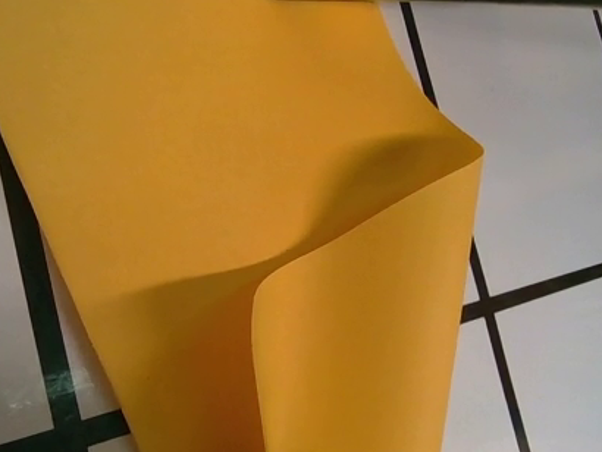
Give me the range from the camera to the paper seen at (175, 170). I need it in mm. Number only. 98
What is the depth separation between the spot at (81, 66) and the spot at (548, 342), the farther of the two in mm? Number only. 60
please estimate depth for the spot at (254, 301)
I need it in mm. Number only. 99
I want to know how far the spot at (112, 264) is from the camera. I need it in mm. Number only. 88
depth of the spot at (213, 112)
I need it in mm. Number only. 106
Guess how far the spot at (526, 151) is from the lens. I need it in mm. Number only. 168
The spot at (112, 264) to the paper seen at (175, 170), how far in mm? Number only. 20
